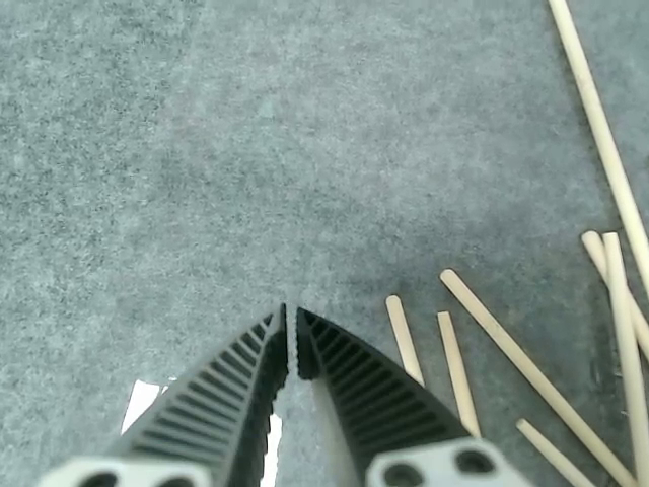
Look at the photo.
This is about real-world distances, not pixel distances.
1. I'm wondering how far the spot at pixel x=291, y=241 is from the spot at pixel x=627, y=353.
Somewhere around 13.7cm.
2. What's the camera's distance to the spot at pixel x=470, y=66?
It's roughly 19.5cm from the lens.
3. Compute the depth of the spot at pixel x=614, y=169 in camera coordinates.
Approximately 18.2cm.
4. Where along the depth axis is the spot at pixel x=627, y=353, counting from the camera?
Its depth is about 17.6cm.
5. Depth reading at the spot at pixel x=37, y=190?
It's about 20.2cm away.
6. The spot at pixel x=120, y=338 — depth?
Roughly 19.1cm.
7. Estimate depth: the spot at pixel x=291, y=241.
19.1cm or so.
